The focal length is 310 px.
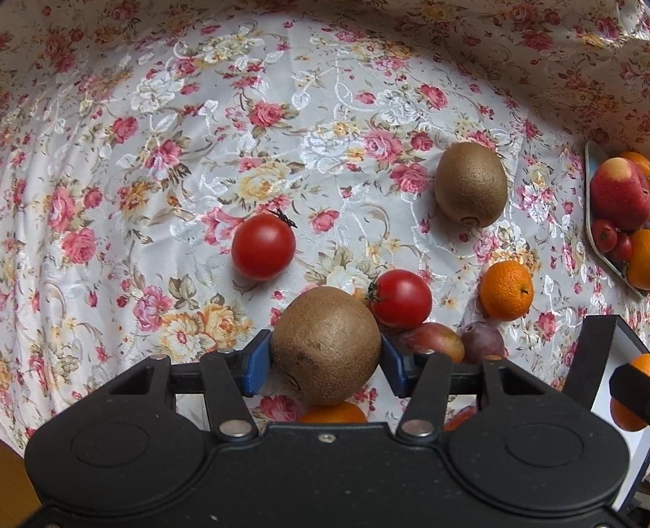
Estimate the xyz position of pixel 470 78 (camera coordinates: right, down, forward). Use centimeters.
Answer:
(14.1, -18.1, 23.8)

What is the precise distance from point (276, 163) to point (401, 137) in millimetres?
95

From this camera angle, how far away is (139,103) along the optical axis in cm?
18.7

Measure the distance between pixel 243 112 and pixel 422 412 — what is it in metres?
0.209

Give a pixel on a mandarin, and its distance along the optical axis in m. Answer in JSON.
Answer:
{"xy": [507, 290], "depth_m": 0.179}

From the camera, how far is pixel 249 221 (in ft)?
0.535

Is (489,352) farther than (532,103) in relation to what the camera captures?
No

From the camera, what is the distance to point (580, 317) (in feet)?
0.722

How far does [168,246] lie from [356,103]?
0.168 metres

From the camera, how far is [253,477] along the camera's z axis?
4.6cm

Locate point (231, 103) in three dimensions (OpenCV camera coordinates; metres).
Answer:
(-0.067, -0.114, 0.192)

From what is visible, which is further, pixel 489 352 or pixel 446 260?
pixel 446 260

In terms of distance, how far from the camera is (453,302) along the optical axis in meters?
0.200

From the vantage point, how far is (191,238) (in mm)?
179

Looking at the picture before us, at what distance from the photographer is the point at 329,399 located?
0.129 m

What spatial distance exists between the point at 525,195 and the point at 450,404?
185 millimetres

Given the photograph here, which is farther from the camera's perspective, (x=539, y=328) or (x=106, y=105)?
(x=539, y=328)

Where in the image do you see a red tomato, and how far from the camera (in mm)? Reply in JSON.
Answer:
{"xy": [402, 299], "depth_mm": 167}

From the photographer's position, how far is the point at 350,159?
7.97 inches

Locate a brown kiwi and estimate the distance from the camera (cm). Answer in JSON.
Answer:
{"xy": [326, 343], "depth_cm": 12.4}
